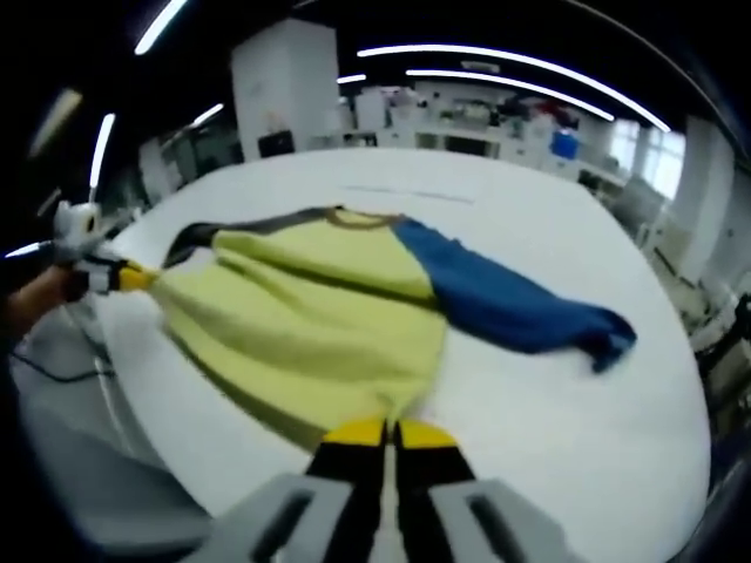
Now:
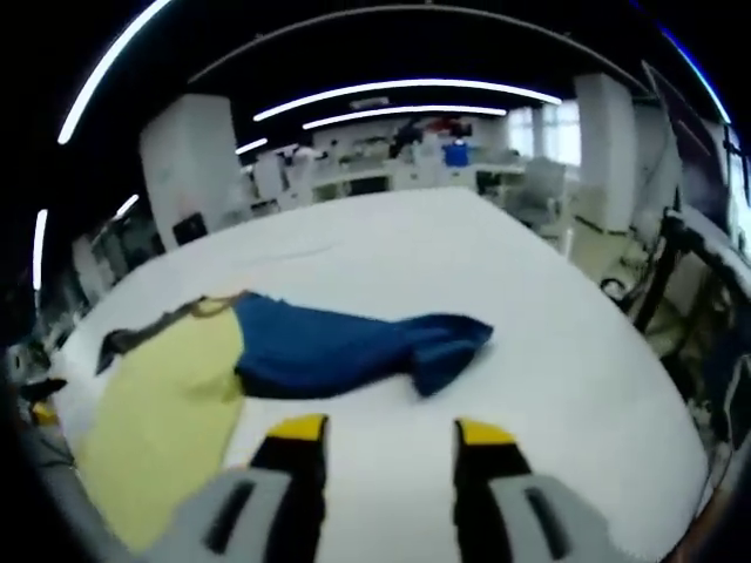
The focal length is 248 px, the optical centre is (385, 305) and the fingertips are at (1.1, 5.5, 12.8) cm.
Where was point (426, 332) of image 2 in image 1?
[601, 322]
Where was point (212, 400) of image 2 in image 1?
[403, 313]
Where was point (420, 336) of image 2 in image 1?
[598, 323]
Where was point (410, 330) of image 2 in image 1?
[588, 314]
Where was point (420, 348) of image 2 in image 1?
[611, 337]
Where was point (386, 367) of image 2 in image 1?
[573, 341]
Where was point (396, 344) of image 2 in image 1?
[581, 323]
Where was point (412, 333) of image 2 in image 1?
[591, 318]
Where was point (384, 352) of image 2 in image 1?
[573, 327]
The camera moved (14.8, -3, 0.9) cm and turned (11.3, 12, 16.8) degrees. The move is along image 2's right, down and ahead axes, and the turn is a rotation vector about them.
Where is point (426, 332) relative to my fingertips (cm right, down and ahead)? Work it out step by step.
Same point in image 1: (601, 322)
Lens distortion: too large to triangulate
Depth by eye ≈ 21.6 cm
Right of the camera = (x - centre x) * depth / focal length = (426 - 385) * 21.6 / 248 = 3.6 cm
Down from the camera = (y - centre y) * depth / focal length = (332 - 305) * 21.6 / 248 = 2.4 cm
From the fingertips = (right, down, depth) - fingertips = (3.6, 2.4, 21.6) - (1.1, 5.5, 12.8) = (2.5, -3.1, 8.8) cm
Between the fingers? no
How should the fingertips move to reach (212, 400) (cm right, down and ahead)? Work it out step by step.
Same point in image 1: (403, 313)
Lens distortion: too large to triangulate
Depth by eye ≈ 19.2 cm
Right of the camera ≈ -17.4 cm
Down from the camera ≈ 9.6 cm
From the fingertips = (right, down, depth) - fingertips = (-17.4, 9.6, 19.2) - (1.1, 5.5, 12.8) = (-18.5, 4.1, 6.4) cm
Between the fingers? no
